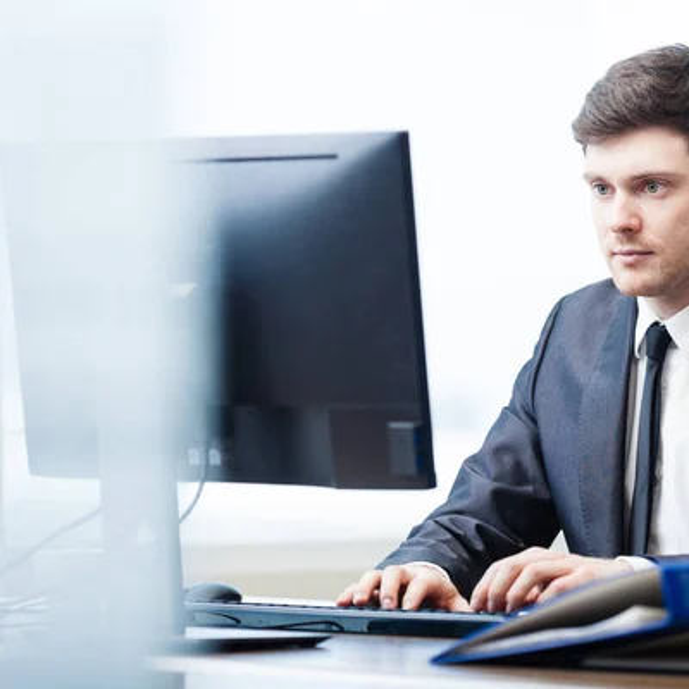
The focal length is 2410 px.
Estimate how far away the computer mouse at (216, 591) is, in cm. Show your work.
Opposite edges: (184, 593), (242, 595)
True size ≈ 5.7 cm
Apparent size = √((242 - 184)² + (595 - 593)²) = 58 px
Distance = focal length × true size / apparent size = 2410 × 5.7 / 58 = 236.8 cm
